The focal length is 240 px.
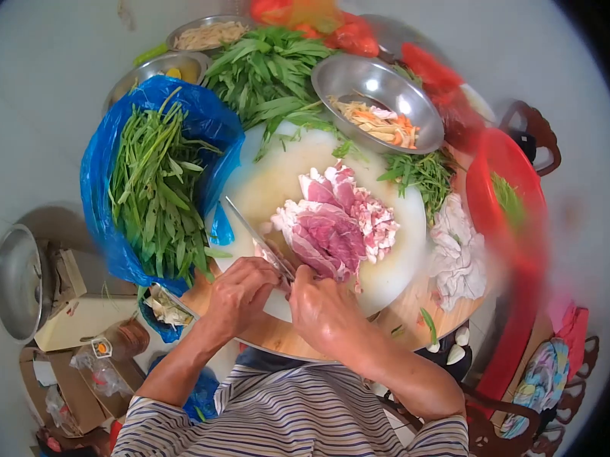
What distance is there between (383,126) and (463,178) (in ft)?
0.999

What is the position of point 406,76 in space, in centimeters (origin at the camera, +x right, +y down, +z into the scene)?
(31.6, -44.7, 54.2)

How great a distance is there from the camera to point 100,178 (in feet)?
0.902

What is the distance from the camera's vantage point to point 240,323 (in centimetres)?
29.8

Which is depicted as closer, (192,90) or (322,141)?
(192,90)

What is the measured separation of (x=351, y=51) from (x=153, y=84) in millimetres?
600

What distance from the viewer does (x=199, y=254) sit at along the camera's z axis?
0.370m

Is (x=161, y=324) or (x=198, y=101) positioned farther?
(x=161, y=324)

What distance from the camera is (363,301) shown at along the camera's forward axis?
37.6cm

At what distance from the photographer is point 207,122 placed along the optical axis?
355 millimetres

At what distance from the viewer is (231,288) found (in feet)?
0.953

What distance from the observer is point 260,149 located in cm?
42.1

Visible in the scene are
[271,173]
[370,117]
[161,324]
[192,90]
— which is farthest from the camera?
[161,324]

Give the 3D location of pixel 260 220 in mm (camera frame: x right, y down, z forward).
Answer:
(-74, -14, 389)

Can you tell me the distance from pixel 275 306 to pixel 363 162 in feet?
1.061

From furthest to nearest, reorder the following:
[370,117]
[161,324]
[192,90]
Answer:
[161,324]
[370,117]
[192,90]

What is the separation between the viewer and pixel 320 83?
41.6 cm

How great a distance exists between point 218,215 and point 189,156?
0.138 meters

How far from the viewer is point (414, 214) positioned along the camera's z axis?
0.442 meters

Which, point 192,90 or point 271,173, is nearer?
point 192,90

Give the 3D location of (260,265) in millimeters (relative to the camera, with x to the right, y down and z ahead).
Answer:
(-61, 52, 321)

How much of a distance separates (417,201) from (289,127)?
304 millimetres

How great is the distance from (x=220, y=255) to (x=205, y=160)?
0.608 feet
